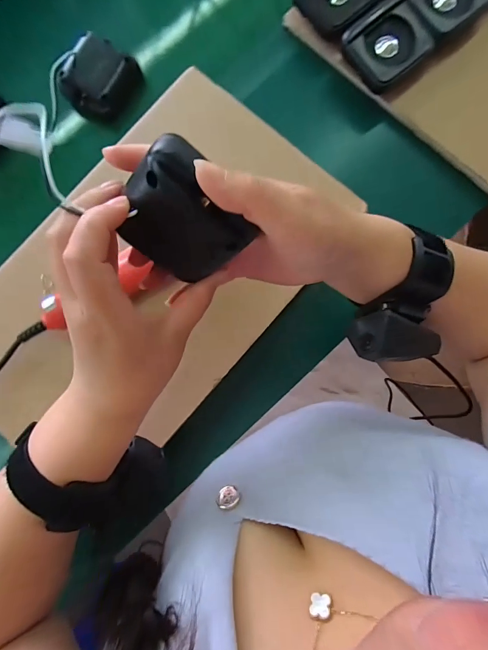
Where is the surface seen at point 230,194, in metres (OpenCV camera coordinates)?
(-0.007, -0.060, 0.157)

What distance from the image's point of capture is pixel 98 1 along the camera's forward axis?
0.727 meters

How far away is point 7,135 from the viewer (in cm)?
19.2

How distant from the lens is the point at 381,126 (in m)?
0.367

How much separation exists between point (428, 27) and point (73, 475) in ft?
1.586

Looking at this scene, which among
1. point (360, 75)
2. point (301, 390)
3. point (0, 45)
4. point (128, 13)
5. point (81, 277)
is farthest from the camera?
point (128, 13)

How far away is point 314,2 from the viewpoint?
0.340 meters

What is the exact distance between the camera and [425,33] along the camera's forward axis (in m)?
0.324

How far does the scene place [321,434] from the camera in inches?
9.76

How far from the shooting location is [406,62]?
33.0cm

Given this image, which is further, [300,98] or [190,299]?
[300,98]

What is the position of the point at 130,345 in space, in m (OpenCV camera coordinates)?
(-0.062, 0.012, 0.188)

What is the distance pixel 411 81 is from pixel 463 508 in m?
0.401

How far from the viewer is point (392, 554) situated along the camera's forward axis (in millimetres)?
180

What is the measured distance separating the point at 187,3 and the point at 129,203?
900mm

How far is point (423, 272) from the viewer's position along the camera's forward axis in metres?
0.223

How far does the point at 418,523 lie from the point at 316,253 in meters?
0.154

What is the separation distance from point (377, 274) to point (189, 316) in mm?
119

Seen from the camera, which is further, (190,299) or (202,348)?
(202,348)

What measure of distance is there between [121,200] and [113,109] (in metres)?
0.272

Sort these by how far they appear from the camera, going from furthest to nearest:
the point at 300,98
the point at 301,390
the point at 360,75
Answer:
1. the point at 301,390
2. the point at 300,98
3. the point at 360,75

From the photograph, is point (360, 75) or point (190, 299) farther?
point (360, 75)

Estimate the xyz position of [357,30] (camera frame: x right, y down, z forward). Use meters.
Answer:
(0.107, -0.280, 0.324)
